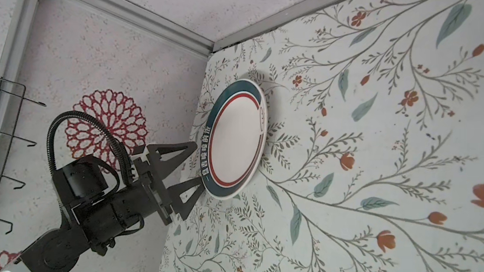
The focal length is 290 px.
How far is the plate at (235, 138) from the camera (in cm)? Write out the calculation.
Actual size ~ 17.8 cm
Edge pixels: (218, 198), (248, 79)
Size in pixels = sqrt((248 - 218)**2 + (198 - 79)**2) = 123 px
Distance from the camera = focal length * actual size / size in pixels = 290 * 17.8 / 123 = 42.0 cm
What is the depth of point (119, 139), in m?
0.644
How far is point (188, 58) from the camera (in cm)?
69.8
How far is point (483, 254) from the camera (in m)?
0.186
